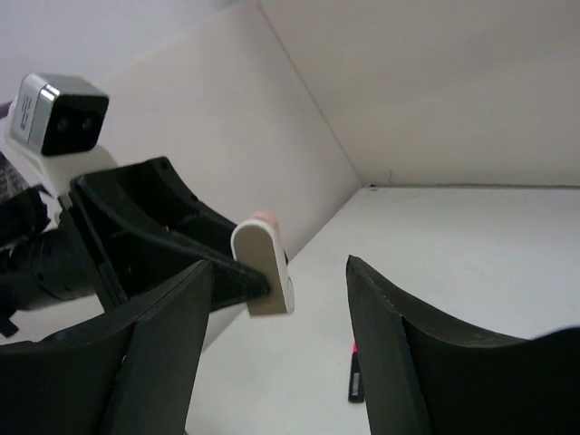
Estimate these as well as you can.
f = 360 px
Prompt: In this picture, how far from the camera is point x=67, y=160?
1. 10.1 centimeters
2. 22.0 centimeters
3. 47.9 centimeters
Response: 2

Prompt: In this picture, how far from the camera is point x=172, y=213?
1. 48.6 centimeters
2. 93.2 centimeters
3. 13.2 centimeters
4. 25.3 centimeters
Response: 4

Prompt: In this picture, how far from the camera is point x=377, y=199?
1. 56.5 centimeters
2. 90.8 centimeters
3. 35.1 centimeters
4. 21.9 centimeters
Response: 2

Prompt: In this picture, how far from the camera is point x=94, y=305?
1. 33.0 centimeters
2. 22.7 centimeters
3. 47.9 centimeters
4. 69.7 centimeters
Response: 4

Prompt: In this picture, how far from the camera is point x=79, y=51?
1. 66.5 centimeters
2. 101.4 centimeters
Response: 1

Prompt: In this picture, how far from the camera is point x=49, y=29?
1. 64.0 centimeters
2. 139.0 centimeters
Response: 1

